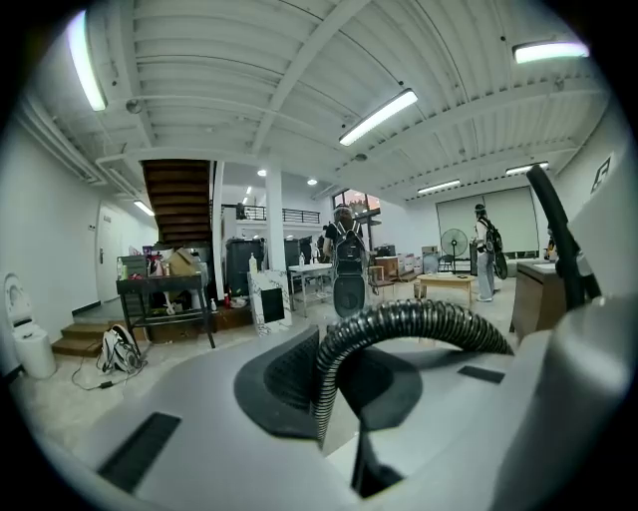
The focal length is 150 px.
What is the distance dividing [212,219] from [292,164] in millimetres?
1754

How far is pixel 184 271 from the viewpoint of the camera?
1532 millimetres

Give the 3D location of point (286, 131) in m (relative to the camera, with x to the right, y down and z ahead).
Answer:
(-0.487, -1.882, 1.863)

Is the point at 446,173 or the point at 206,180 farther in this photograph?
the point at 446,173

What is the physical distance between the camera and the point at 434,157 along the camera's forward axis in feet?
7.853

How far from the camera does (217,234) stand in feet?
6.877

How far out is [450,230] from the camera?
3.504 metres

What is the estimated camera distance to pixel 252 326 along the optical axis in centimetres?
192.5

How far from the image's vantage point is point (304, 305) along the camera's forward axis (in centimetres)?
232.6

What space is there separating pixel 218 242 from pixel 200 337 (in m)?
1.404

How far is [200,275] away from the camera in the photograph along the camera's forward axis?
1320 mm

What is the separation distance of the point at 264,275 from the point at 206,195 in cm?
227.7

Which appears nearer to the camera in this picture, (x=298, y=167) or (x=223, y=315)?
(x=223, y=315)

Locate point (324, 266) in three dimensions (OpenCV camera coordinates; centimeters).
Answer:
(9.7, 19.7, 257.5)

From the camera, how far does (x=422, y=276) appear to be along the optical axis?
2.352 m

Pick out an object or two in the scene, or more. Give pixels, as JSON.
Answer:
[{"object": "ribbed black hose", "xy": [419, 320]}]

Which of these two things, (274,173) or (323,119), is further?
(274,173)

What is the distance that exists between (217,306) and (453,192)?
22.864 ft
